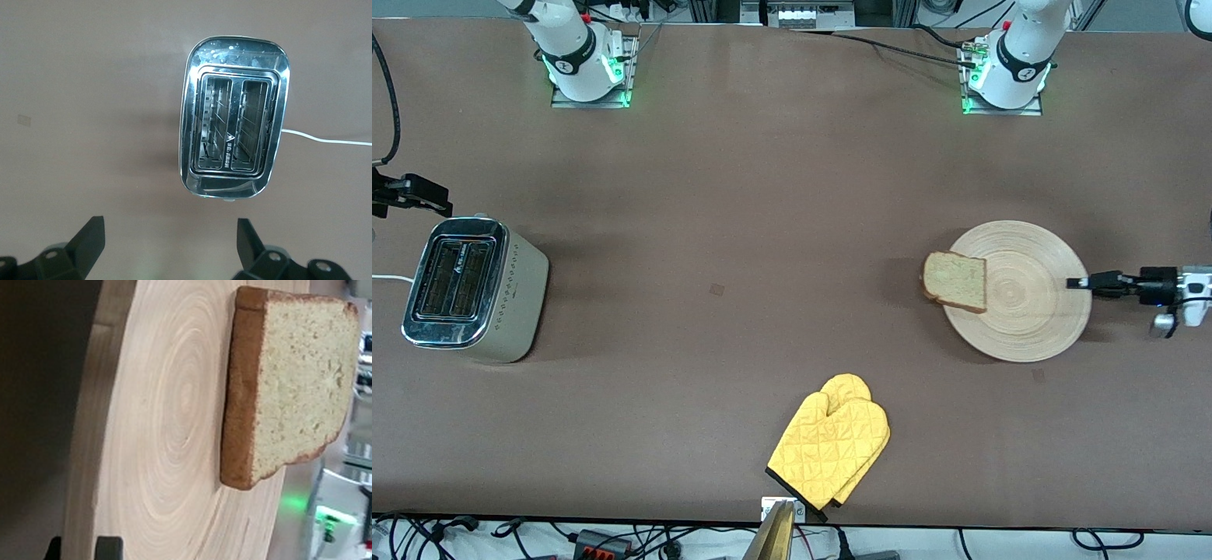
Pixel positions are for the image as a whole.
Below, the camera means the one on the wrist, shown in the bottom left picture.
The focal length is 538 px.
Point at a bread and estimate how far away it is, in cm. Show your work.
Position in the image: (295, 386)
Opposite edges: (281, 468), (300, 294)
Span in pixels = √((300 - 281)² + (468 - 294)²) = 175 px
Real span ≈ 10.2 cm
Distance from the camera = focal length × real span / span in pixels = 538 × 10.2 / 175 = 31.4 cm
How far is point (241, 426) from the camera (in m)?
0.284
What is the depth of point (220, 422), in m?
0.287
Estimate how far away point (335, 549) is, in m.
1.189
